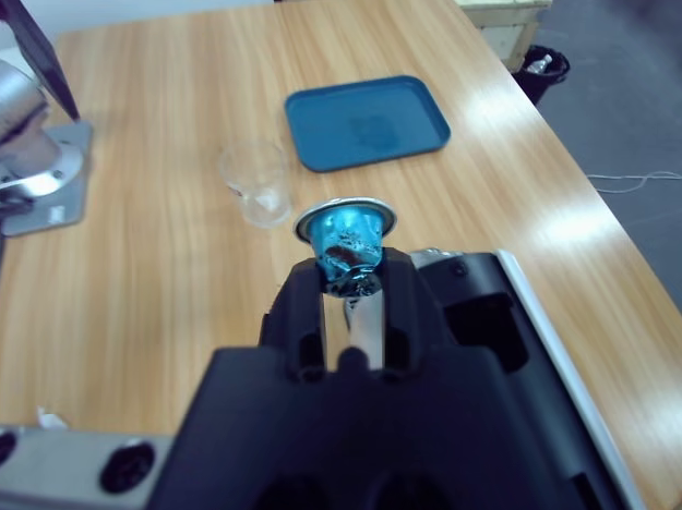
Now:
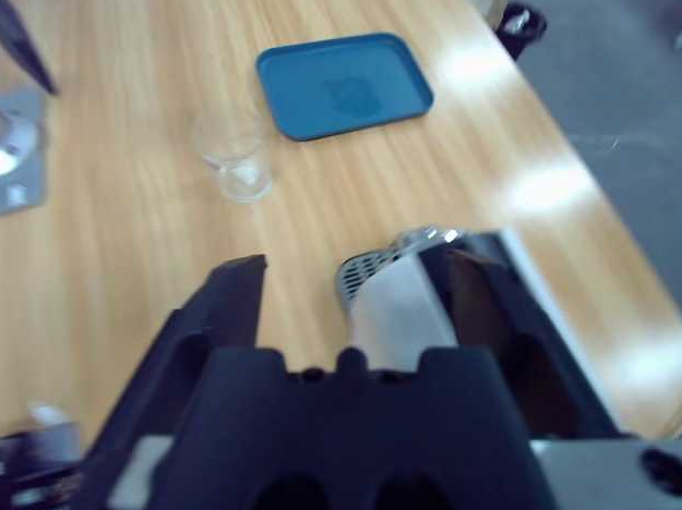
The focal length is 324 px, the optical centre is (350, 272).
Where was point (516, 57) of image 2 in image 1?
[538, 97]
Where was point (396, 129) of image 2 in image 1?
[412, 162]
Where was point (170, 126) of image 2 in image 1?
[202, 157]
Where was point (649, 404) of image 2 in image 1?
[679, 454]
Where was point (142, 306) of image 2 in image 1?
[158, 322]
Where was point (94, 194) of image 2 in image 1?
[127, 216]
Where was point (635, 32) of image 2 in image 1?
[663, 75]
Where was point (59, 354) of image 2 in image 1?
[77, 364]
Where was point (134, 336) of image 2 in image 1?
[148, 350]
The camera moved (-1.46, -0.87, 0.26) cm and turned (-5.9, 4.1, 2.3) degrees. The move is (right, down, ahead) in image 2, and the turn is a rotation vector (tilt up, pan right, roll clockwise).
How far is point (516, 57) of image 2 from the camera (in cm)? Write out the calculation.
In image 1: (538, 97)
Lens distortion: small
Corrected for the turn = (538, 97) rotated by (5.9, -4.1, -2.3) degrees = (511, 52)
Parallax in x = 511 - 516 = -5 px, too small to triangulate
Depth ≈ 141.6 cm
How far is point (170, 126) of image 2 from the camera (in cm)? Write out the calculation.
In image 1: (202, 157)
Lens distortion: small
Corrected for the turn = (202, 157) rotated by (5.9, -4.1, -2.3) degrees = (160, 120)
Parallax in x = 160 - 170 = -10 px
Pixels from centre = 160 - 350 = -190 px
Depth = (focal length * move right - pixels from centre * move ahead) / parallax = (324 * (-1.46) - (-190) * 0.26) / (-10) = (-473.04 - (-49.4)) / (-10) = -423.64 / (-10) = 42.4 cm
